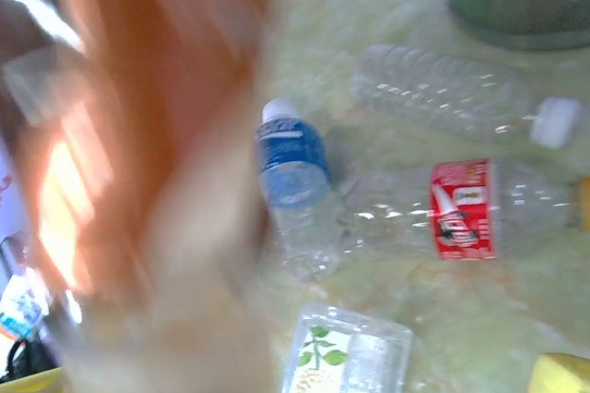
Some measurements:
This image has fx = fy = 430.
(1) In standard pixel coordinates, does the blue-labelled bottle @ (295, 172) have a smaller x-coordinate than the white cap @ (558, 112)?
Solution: Yes
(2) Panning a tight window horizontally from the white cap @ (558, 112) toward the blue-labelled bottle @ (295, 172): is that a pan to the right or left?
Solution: Left
